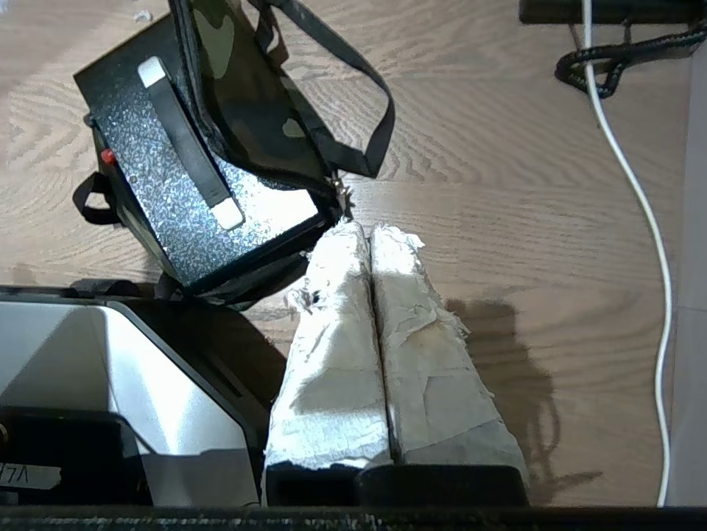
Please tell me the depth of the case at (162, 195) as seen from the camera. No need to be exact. 49 cm.
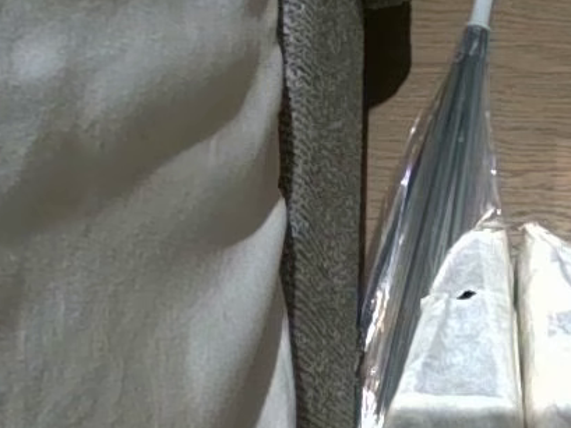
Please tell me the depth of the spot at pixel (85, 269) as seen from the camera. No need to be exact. 20 cm.
